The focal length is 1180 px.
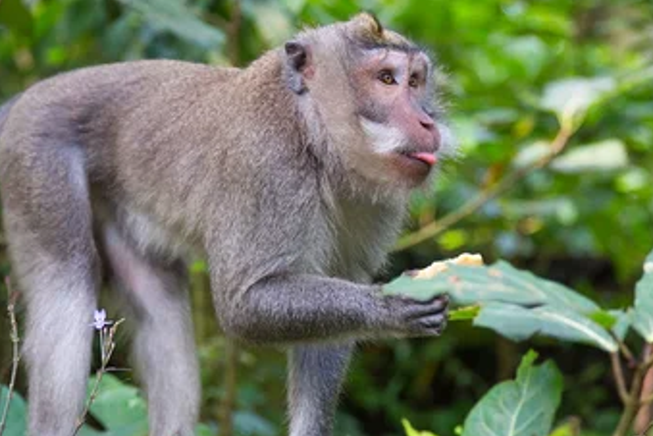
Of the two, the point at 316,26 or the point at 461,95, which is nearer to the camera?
the point at 316,26

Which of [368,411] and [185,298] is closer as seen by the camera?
[185,298]

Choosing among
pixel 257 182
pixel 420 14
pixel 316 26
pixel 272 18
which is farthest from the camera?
pixel 420 14

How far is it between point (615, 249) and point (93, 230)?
4885 mm

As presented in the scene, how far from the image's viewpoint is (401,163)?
4.05 meters

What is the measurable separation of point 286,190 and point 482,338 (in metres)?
5.17

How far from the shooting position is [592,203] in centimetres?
796

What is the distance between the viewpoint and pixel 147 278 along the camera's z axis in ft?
15.7

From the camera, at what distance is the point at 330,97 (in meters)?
4.18

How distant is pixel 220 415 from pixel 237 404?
2.35 feet

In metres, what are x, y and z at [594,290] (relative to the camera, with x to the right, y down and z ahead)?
(2.04, 0.55, 9.12)

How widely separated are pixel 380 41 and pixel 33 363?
174 centimetres

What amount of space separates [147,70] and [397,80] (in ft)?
3.97

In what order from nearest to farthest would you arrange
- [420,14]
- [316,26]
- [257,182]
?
1. [257,182]
2. [316,26]
3. [420,14]

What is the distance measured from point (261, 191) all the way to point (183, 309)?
3.15ft

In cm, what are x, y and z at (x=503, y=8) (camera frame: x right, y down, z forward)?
(128, -151, 858)

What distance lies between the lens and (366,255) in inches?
176

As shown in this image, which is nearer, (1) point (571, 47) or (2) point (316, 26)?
(2) point (316, 26)

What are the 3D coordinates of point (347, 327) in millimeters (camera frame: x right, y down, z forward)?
(67, 349, 3780)

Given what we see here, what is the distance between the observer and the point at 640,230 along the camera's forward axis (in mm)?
8903

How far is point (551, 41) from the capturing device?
7663 millimetres

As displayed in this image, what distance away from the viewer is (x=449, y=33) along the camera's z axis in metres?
8.07

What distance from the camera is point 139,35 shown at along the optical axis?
20.7 feet
